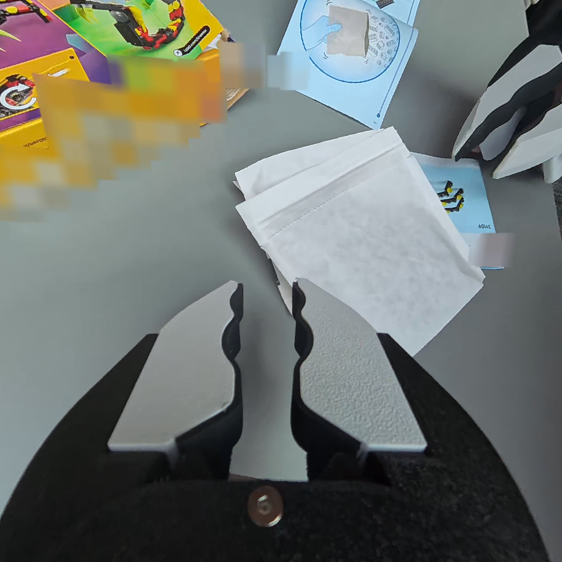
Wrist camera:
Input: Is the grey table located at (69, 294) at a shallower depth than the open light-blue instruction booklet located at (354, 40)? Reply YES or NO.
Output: YES
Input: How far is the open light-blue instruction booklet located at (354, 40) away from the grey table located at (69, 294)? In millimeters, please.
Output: approx. 291 mm
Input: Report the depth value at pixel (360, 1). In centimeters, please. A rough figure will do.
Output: approx. 27 cm
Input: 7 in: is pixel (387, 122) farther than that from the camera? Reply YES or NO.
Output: YES
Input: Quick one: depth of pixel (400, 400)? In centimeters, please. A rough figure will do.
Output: approx. 7 cm
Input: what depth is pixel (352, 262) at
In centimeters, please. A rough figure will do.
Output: approx. 20 cm
